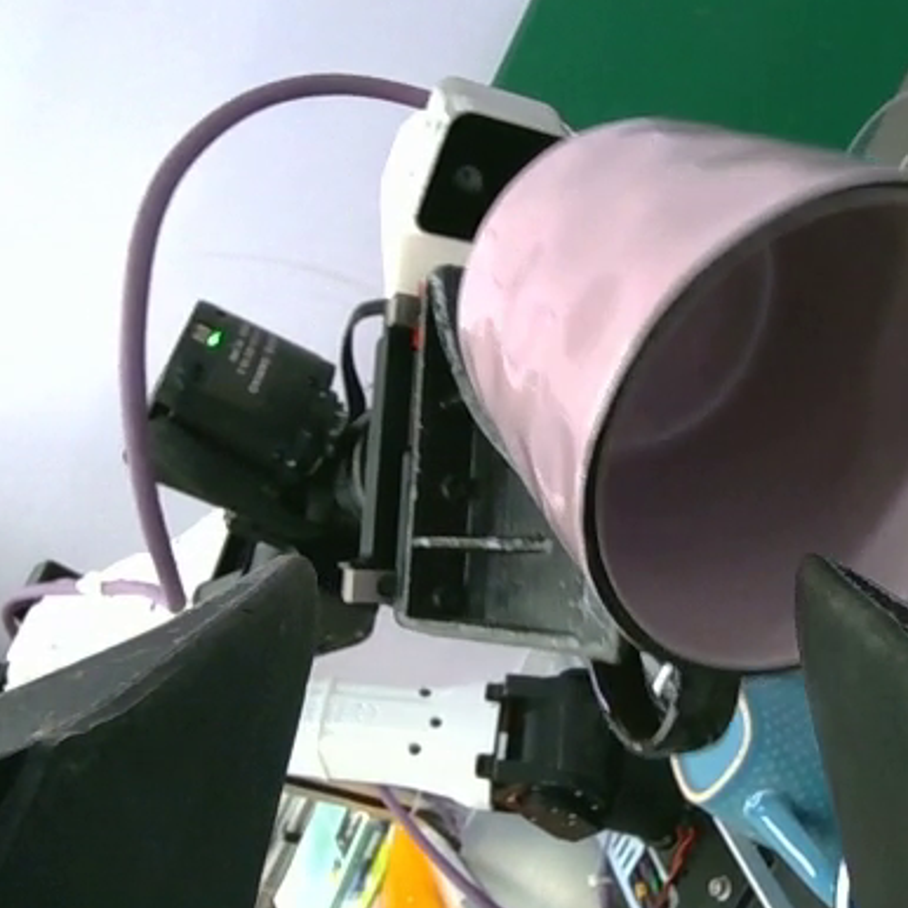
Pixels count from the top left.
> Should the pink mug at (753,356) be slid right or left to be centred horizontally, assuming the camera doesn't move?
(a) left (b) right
a
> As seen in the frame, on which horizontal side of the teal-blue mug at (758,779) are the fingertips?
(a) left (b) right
a
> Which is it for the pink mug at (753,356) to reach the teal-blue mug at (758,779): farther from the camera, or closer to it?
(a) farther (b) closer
a
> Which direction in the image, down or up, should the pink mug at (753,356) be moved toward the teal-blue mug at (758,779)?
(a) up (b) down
b
